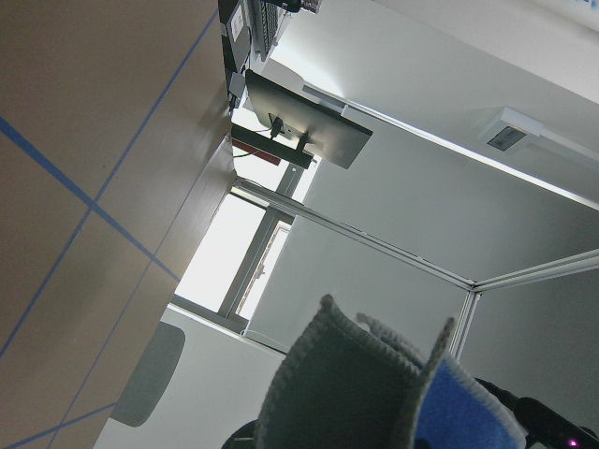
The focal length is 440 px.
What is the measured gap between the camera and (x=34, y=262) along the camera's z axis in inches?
21.67

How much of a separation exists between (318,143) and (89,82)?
0.80 meters

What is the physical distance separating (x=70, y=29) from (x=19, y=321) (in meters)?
0.38

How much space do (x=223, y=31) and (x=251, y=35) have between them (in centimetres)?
33.1

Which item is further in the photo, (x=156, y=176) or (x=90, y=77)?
(x=156, y=176)

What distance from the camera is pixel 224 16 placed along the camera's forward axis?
0.92 meters

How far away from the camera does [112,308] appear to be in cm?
90.7

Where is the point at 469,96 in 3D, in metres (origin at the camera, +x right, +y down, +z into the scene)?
(0.993, -0.765, 2.551)

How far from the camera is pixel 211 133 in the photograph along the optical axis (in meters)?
1.03

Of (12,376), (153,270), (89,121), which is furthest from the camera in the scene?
(153,270)

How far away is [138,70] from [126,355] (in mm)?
851

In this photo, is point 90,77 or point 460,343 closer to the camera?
point 90,77

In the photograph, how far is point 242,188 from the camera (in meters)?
1.52

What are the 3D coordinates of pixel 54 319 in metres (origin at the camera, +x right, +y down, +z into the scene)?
(-0.382, 0.144, 0.678)

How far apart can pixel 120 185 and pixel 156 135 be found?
0.364 ft

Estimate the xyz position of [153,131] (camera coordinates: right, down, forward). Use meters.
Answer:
(-0.243, -0.160, 0.725)

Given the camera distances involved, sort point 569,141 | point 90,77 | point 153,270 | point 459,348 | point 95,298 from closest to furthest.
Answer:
point 90,77
point 95,298
point 153,270
point 459,348
point 569,141

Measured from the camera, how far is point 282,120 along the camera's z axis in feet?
3.85

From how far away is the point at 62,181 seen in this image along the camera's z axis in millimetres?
534

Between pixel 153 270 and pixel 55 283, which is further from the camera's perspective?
pixel 153 270

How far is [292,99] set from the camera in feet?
3.23

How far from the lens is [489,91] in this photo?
2438mm

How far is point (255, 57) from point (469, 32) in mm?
1316
